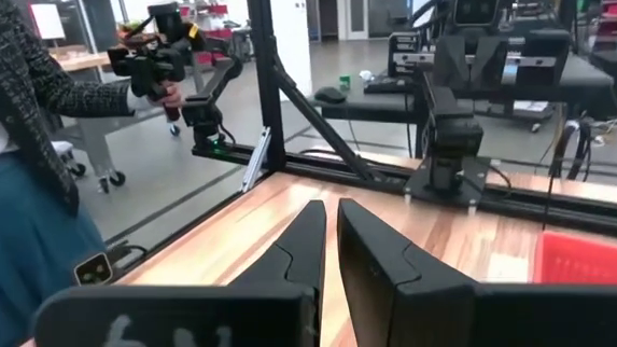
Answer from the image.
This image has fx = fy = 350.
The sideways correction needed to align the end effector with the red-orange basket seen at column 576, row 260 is 10.2 inches to the right.
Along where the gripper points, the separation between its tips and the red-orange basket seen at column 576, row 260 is 7.1 inches.
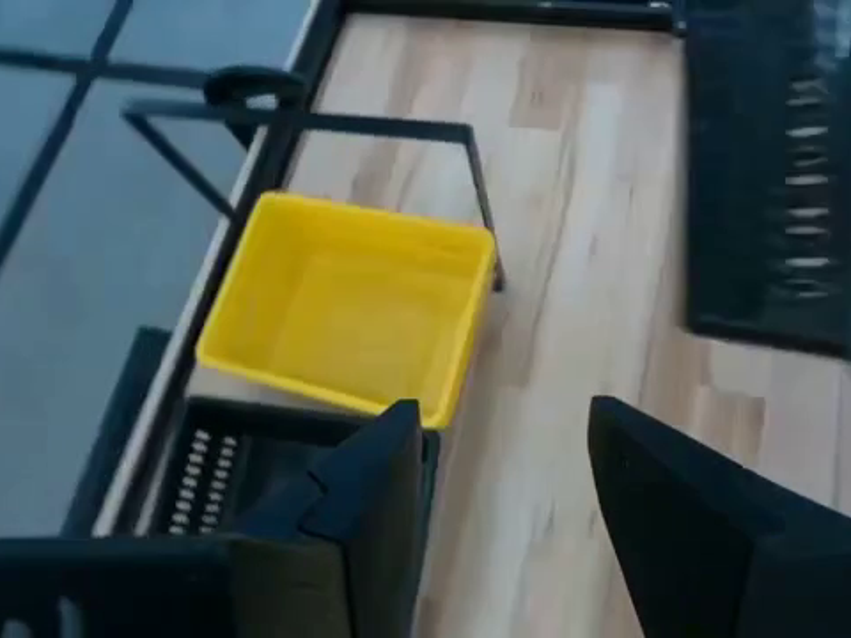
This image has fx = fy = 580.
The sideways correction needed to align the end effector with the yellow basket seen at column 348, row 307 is 3.2 inches to the left.
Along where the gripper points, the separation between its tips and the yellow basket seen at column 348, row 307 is 11.0 inches.
